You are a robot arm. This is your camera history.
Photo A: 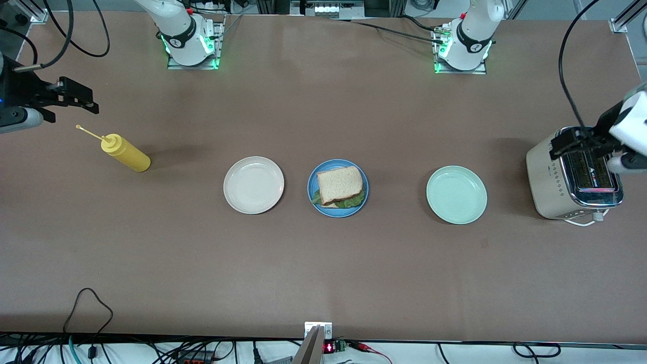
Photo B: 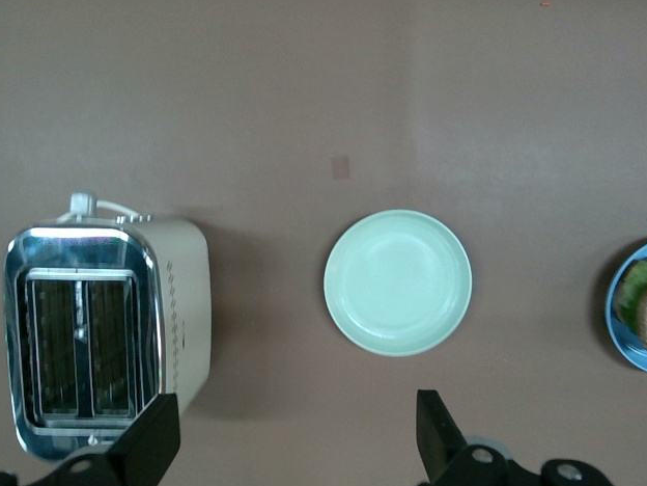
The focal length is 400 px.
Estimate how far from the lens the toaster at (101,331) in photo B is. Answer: approx. 16.1 in
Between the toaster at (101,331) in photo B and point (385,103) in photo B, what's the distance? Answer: approx. 17.3 in
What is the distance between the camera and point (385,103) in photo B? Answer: approx. 21.4 in
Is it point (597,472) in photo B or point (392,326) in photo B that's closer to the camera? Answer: point (597,472) in photo B
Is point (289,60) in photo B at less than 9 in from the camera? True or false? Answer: false
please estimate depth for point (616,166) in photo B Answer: approx. 21.5 in
